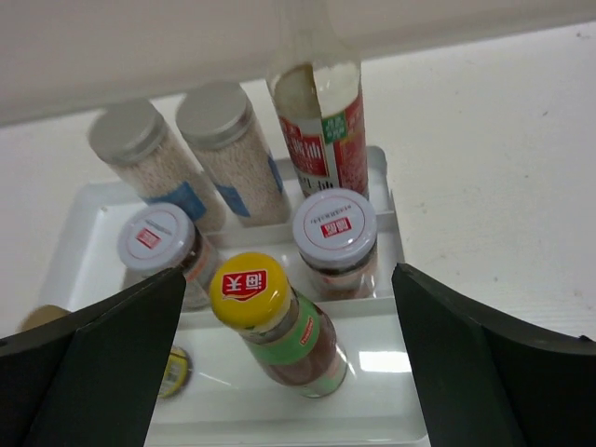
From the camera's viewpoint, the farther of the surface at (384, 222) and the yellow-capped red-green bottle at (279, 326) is the surface at (384, 222).
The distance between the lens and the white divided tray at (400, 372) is 29.4 centimetres.
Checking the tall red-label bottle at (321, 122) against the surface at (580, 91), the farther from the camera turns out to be the surface at (580, 91).
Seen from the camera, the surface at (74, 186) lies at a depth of 48.6 centimetres.
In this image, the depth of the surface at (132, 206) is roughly 44.3 centimetres.
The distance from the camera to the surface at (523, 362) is 6.2 centimetres.
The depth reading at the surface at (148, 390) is 11.4 centimetres.
